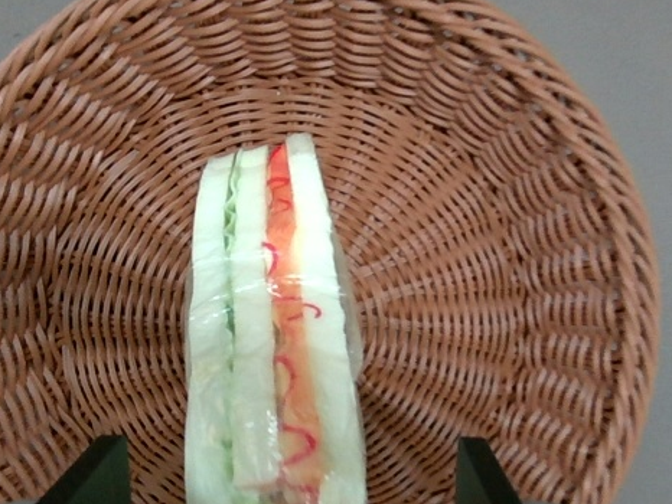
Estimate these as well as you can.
In the wrist camera image, the vertical offset of the basket seen at <508, 246> from the gripper's pointing line is 4.6 cm up.
To land the fingertips on the sandwich seen at <273, 376>, translate the gripper 0.7 cm left, 2.2 cm up and 0.0 cm forward.
To reach the basket seen at <508, 246>, the hand has to go right.
